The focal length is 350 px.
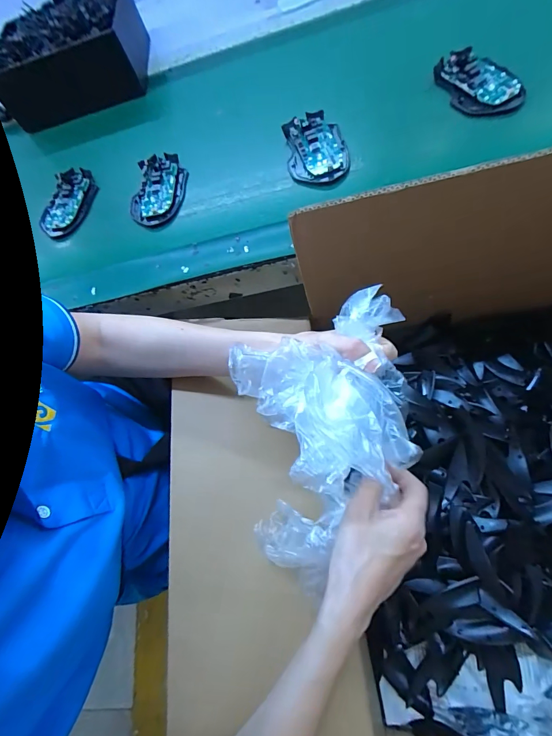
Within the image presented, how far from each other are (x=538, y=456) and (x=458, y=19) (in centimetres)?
60.5

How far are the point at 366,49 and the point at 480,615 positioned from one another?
765 millimetres

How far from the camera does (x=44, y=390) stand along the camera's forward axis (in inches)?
11.52

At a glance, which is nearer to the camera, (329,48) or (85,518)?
(85,518)

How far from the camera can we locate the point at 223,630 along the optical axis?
321mm

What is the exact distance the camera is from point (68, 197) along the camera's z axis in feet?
1.70

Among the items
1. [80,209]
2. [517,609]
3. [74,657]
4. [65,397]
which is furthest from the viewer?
[80,209]

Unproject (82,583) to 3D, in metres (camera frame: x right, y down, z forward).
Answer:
(-0.141, 0.157, 0.256)

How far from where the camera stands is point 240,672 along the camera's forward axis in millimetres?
302

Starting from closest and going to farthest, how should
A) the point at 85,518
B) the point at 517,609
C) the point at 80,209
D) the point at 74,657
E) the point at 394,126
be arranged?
the point at 74,657 → the point at 85,518 → the point at 517,609 → the point at 394,126 → the point at 80,209

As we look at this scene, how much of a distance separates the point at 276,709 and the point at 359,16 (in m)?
0.86

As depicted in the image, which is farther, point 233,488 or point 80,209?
point 80,209

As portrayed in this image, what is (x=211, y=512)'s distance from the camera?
377 millimetres

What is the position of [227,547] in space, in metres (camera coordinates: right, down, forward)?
(-0.050, 0.186, 0.362)

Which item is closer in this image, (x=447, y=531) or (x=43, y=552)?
(x=43, y=552)

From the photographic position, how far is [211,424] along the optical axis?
1.323 feet

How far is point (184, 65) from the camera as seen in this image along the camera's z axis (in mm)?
615

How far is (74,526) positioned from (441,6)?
803 millimetres

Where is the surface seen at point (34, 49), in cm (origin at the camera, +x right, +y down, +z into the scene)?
(-40.6, -53.6, 59.1)

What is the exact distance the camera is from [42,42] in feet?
1.91

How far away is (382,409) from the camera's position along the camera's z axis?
10.28 inches

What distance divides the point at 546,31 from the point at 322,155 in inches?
15.07

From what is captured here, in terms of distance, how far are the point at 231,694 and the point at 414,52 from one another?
0.79 m
